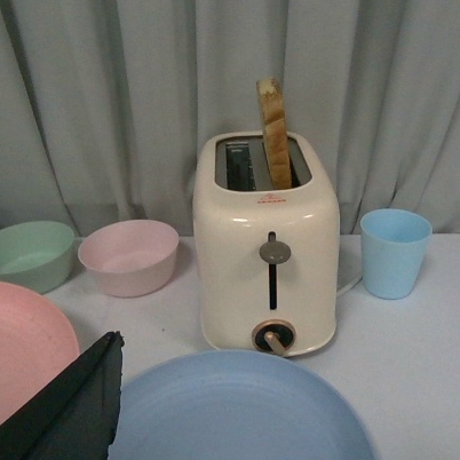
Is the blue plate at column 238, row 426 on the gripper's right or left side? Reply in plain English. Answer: Going by the photo, left.
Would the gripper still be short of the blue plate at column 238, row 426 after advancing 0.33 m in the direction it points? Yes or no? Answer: No
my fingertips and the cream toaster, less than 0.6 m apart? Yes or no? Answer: Yes
